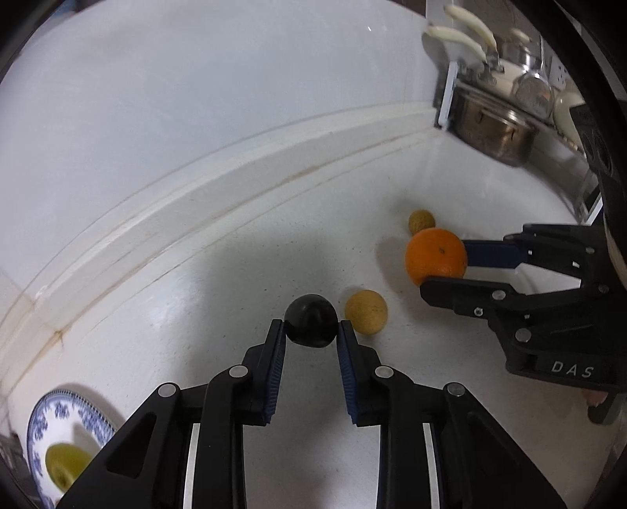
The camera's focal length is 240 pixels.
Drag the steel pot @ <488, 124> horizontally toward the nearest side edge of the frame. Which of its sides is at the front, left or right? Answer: Right
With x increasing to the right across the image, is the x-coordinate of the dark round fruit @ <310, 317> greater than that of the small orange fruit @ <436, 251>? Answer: No
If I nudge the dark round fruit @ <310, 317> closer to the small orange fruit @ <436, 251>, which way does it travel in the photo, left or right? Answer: Right
